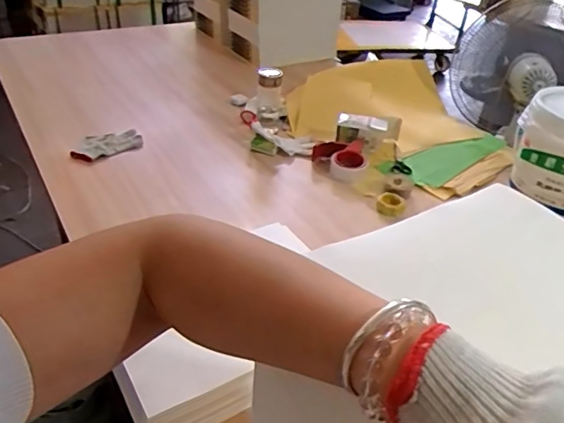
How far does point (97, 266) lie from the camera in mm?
303

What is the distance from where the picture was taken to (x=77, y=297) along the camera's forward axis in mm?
294

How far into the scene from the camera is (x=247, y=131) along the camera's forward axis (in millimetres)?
1451

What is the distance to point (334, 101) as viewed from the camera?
1.566 meters

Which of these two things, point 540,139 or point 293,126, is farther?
point 293,126

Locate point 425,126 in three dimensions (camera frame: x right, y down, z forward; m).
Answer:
(0.439, -0.259, 1.527)

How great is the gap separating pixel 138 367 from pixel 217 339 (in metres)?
0.416

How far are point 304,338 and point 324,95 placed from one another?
1394mm

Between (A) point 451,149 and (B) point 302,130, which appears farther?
(B) point 302,130

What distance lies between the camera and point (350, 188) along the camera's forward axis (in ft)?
4.191

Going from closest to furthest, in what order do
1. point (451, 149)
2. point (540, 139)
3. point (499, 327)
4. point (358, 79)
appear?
point (499, 327), point (540, 139), point (451, 149), point (358, 79)

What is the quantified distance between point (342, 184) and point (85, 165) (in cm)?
67.3

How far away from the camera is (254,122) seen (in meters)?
1.409

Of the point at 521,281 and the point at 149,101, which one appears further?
the point at 149,101

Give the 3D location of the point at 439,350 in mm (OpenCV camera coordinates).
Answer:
(71, 63, 226)

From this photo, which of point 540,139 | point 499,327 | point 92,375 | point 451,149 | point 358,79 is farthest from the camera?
point 358,79

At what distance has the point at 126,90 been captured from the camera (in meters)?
1.693

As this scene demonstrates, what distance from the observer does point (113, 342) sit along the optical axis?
292mm

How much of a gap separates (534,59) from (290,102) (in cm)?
71.2

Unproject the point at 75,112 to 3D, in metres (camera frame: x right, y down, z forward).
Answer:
(-0.731, -0.352, 1.766)

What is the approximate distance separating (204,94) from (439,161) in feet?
2.615

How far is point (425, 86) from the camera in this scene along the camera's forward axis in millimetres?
1616

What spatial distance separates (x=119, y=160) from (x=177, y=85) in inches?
17.75
